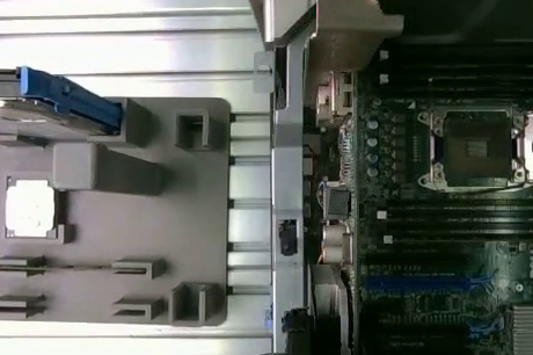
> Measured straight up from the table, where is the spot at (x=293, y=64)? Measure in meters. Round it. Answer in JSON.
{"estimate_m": 0.15}
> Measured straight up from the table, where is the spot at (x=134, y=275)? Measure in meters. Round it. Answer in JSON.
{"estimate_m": 0.03}
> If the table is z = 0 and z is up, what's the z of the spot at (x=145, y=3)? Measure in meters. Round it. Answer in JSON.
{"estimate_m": 0.00}
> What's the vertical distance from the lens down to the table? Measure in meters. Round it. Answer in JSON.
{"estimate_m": 0.42}
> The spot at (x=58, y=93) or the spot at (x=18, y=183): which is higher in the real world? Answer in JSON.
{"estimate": "spot at (x=58, y=93)"}
